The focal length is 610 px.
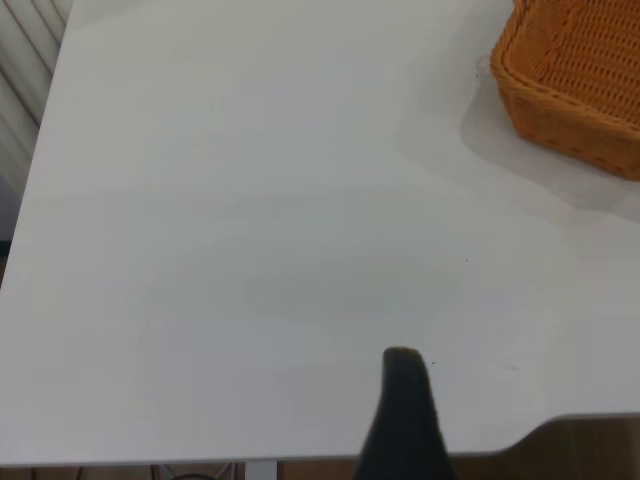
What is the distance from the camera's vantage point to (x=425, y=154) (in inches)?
22.63

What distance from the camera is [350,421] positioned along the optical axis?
46.9 centimetres

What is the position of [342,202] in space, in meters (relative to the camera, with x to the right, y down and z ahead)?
(0.014, -0.041, 0.556)

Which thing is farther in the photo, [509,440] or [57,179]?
[57,179]

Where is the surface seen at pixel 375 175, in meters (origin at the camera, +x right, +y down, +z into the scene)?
(0.045, -0.067, 0.567)

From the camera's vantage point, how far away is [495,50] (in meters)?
0.519

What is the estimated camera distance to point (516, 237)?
53.2 cm

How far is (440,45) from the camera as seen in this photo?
2.080 ft

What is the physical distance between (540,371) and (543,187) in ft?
0.557

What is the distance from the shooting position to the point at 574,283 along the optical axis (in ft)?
1.673

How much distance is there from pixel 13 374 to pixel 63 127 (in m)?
0.248

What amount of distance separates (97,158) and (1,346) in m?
0.192

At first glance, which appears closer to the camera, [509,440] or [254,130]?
[509,440]

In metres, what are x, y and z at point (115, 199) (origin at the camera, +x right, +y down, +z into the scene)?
(-0.195, -0.044, 0.569)

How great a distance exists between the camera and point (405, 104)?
23.70 inches

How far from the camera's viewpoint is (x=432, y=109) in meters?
0.598

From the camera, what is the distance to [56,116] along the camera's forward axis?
0.617 meters

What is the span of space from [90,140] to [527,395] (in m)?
0.459

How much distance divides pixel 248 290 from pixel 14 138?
0.379 meters

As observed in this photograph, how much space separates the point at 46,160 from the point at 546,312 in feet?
1.562
